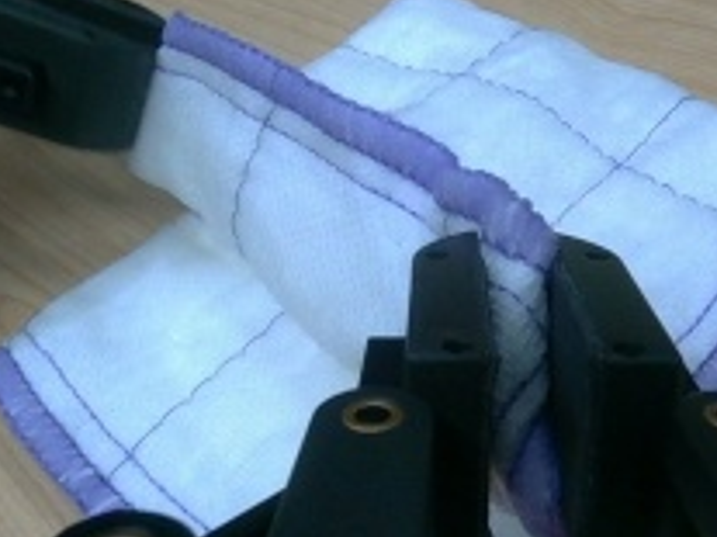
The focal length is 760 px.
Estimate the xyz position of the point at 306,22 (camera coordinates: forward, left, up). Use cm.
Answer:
(24.9, 1.6, 8.1)

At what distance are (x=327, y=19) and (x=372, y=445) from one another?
0.21 meters

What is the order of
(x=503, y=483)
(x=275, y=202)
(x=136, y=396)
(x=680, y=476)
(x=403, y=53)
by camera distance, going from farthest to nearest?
(x=403, y=53), (x=136, y=396), (x=275, y=202), (x=503, y=483), (x=680, y=476)

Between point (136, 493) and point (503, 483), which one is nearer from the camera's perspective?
point (503, 483)

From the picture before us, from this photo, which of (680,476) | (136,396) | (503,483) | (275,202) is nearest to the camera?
(680,476)

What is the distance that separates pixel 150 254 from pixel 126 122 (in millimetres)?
39

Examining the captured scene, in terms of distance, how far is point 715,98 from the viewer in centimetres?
19.0

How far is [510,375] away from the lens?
0.301 feet

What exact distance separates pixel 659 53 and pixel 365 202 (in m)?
0.14

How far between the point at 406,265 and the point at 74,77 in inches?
3.23

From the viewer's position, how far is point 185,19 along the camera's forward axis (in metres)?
0.14

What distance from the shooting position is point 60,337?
0.538ft

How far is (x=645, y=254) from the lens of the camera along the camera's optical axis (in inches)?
5.12

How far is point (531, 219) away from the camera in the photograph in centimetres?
9.8

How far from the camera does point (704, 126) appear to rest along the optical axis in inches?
5.58

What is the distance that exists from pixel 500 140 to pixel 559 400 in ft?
0.26

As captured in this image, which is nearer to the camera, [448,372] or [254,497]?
[448,372]

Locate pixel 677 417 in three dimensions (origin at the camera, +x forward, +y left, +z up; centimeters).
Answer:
(6.8, -3.0, -1.4)

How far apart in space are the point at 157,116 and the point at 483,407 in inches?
3.78

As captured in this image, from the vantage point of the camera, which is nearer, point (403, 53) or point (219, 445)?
point (219, 445)

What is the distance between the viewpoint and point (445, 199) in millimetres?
102

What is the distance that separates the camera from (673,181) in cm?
13.7

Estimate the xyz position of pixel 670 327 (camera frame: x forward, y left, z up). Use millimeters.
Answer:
(121, -52, -10)
